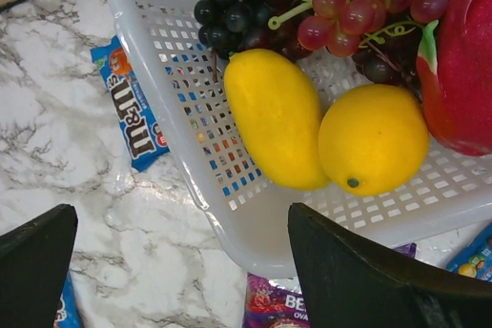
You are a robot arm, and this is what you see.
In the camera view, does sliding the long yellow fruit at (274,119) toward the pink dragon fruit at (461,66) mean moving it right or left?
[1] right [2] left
1
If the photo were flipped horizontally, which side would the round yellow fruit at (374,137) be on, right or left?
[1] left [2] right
1
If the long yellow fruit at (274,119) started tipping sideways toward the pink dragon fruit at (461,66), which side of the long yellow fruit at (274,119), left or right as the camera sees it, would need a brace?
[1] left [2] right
2
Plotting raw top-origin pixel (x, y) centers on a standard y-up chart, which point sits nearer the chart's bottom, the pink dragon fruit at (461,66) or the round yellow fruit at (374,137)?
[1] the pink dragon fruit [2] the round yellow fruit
1
